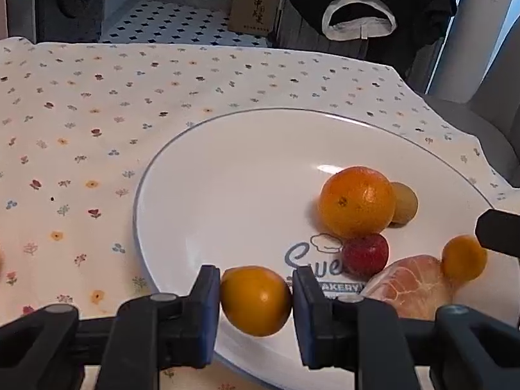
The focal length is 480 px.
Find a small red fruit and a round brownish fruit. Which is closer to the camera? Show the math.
Small red fruit: at (365, 256), depth ~ 24.3 cm
Round brownish fruit: at (403, 203), depth ~ 27.9 cm
Comparison: 24.3 < 27.9
Closer to the camera: small red fruit
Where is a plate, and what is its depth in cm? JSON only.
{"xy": [161, 185], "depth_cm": 24.2}
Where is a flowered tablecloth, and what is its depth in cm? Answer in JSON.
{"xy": [8, 121], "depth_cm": 31.6}
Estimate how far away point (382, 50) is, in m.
1.14
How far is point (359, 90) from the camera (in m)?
0.45
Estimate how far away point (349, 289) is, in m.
0.24
